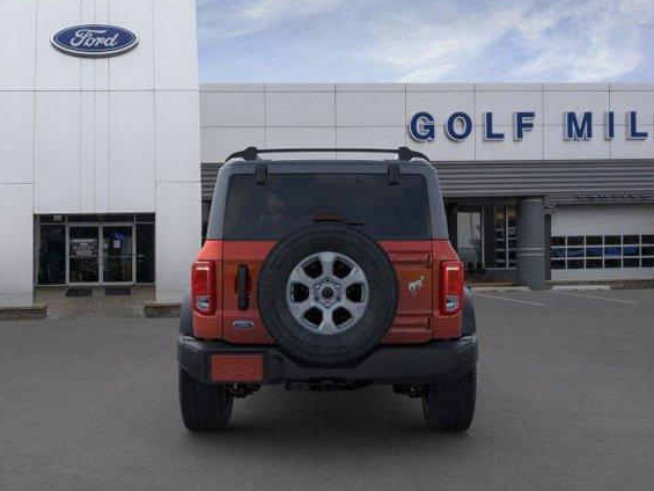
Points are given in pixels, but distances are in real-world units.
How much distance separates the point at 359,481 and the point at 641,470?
1.85 m

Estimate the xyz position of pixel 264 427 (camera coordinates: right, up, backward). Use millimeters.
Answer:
(-505, -1473, -5958)

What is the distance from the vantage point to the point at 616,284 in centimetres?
2800

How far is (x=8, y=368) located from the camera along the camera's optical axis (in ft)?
29.7

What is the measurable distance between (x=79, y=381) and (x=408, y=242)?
15.6 feet

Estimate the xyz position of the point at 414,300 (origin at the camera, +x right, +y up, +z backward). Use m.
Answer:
(0.59, -0.37, -4.98)

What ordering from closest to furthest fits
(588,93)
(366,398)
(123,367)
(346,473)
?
(346,473), (366,398), (123,367), (588,93)

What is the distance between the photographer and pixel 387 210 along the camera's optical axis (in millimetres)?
5198

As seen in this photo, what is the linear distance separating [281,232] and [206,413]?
5.17ft

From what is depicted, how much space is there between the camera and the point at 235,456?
5.14 meters

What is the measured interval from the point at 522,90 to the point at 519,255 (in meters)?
5.92

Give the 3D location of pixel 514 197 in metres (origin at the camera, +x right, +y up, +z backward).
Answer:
(6.86, 1.76, -26.94)

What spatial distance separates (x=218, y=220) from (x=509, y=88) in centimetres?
2293

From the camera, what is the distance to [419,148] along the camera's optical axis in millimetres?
25690

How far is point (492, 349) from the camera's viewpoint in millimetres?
10495

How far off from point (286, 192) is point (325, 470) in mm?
1923

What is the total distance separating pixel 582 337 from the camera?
39.1 feet

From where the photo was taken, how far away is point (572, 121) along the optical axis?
86.2 ft

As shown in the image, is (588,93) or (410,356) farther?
(588,93)

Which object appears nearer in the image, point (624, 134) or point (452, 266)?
point (452, 266)

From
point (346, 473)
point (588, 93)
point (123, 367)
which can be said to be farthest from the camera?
point (588, 93)

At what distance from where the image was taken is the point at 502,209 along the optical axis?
3051cm

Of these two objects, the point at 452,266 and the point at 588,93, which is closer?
the point at 452,266
